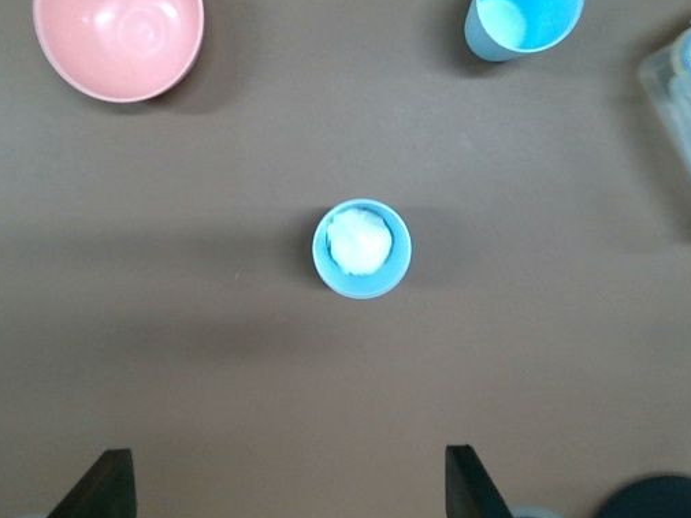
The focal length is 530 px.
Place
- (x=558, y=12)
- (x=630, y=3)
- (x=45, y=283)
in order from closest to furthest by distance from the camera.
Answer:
(x=558, y=12), (x=630, y=3), (x=45, y=283)

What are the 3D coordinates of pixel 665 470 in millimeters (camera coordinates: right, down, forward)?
(317, 210, 531)

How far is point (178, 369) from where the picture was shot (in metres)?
0.507

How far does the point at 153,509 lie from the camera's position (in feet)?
1.744

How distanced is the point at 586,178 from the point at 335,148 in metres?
0.226

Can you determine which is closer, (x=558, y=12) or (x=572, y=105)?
(x=558, y=12)

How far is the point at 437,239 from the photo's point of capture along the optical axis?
490mm

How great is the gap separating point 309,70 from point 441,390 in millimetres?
321

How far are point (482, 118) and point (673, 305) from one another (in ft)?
0.827

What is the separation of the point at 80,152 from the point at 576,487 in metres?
0.577

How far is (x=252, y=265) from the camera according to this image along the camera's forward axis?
49.2 cm

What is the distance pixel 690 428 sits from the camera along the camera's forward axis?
0.523 m

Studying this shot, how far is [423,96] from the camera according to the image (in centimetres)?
46.7

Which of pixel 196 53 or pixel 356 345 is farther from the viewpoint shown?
pixel 356 345

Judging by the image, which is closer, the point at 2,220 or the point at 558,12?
the point at 558,12

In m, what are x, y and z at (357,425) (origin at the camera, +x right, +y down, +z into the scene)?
(0.012, 0.164, 0.520)

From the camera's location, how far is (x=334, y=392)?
51.4 centimetres

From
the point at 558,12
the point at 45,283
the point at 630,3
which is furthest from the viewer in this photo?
the point at 45,283

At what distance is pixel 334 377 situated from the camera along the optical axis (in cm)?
51.1

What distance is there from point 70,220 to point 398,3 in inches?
13.91

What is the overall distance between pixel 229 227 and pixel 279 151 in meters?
0.084

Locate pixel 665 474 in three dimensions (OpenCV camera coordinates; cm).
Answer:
(31.8, 21.5, 53.2)

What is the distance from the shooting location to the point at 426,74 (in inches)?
18.24
